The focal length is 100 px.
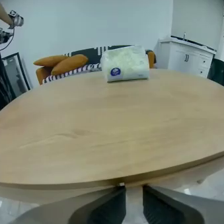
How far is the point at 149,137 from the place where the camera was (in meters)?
0.103

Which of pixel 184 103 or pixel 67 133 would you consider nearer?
pixel 67 133

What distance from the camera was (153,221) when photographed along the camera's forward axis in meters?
0.053

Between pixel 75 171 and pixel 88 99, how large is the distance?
15.5 centimetres

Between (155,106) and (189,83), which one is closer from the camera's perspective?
(155,106)

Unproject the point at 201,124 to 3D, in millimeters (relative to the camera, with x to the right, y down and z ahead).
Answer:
(127, 12, 109)

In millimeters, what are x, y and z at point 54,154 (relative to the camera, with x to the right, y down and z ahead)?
(-67, 44, 102)

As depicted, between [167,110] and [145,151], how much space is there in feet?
0.298

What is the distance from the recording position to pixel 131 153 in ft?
0.292

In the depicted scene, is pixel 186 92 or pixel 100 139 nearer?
pixel 100 139

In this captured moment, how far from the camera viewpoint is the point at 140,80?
294mm

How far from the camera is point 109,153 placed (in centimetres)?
9.4

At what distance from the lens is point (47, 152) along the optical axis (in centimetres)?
10.6

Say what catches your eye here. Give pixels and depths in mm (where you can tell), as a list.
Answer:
- paler wooden band (48, 193)
- tissue pack (125, 64): 278 mm

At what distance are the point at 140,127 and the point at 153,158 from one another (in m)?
0.046

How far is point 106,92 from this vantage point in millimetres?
233

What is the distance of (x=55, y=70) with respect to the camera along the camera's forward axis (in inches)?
57.11

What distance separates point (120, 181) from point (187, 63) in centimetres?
216.0
